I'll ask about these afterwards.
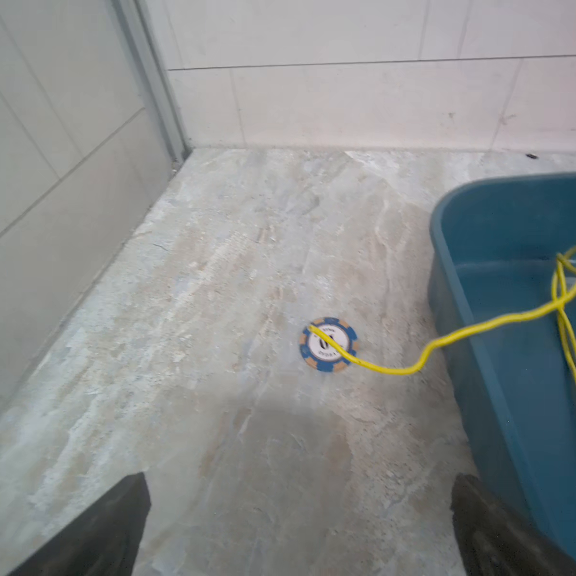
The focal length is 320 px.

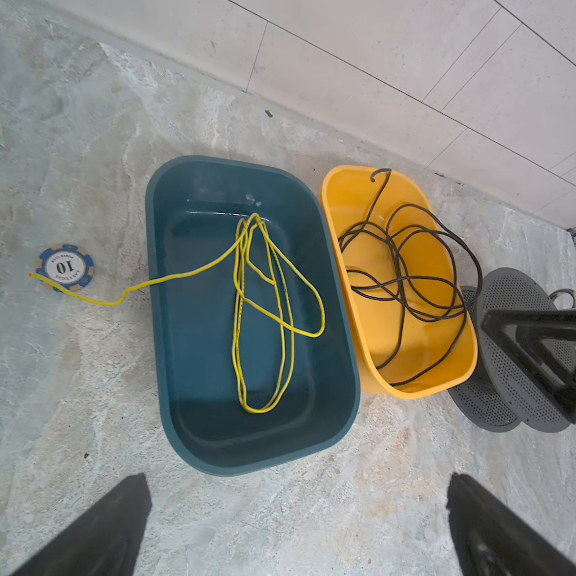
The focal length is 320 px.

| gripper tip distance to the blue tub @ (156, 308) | 172 mm |
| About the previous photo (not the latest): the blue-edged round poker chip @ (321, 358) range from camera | 213 mm |
